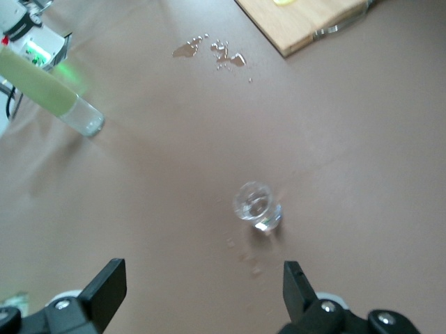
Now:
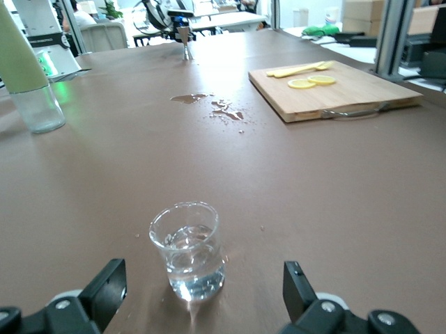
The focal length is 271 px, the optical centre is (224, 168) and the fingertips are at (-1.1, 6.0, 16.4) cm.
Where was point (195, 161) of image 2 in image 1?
[227, 126]
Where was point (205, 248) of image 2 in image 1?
[264, 200]
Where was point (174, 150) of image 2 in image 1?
[207, 119]
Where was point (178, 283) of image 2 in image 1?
[258, 225]
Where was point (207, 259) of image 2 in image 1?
[268, 206]
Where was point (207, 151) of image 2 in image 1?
[232, 112]
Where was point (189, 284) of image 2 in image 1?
[264, 224]
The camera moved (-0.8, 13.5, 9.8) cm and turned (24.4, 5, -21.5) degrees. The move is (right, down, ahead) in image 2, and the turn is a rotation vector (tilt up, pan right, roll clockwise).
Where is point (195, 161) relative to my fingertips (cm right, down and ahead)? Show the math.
In image 1: (227, 126)
Lens distortion: small
With the camera's turn undone = (227, 126) rotated by (-24.4, -5, 21.5) degrees = (197, 241)
Shift in y = 241 − 161 = 80 px
Pixels from centre = 241 − 168 = 73 px
Depth = (focal length × move down − pixels from centre × move ahead) ÷ shift = (271 × 13.5 − 73 × 9.8) ÷ 80 = (3658.5 − 715.4) ÷ 80 = 2943.1 ÷ 80 = 36.8 cm
Right of the camera = (x − centre x) × depth ÷ focal length = (195 − 224) × 36.8 ÷ 271 = -3.9 cm
Down from the camera = (y − centre y) × depth ÷ focal length = (161 − 168) × 36.8 ÷ 271 = -1.0 cm
Offset = (right, down, depth) − fingertips = (-3.9, -1.0, 36.8) − (-1.1, 6.0, 16.4) = (-2.8, -7.0, 20.4) cm
Is that point where the fingertips would close? no
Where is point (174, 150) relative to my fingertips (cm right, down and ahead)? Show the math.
In image 1: (207, 119)
Lens distortion: small
With the camera's turn undone = (207, 119) rotated by (-24.4, -5, 21.5) degrees = (181, 226)
Shift in y = 226 − 150 = 76 px
Pixels from centre = 226 − 168 = 58 px
Depth = (focal length × move down − pixels from centre × move ahead) ÷ shift = (271 × 13.5 − 58 × 9.8) ÷ 76 = (3658.5 − 568.4) ÷ 76 = 3090.1 ÷ 76 = 40.7 cm
Right of the camera = (x − centre x) × depth ÷ focal length = (174 − 224) × 40.7 ÷ 271 = -7.5 cm
Down from the camera = (y − centre y) × depth ÷ focal length = (150 − 168) × 40.7 ÷ 271 = -2.7 cm
Offset = (right, down, depth) − fingertips = (-7.5, -2.7, 40.7) − (-1.1, 6.0, 16.4) = (-6.4, -8.7, 24.3) cm
Is that point where the fingertips would close? no
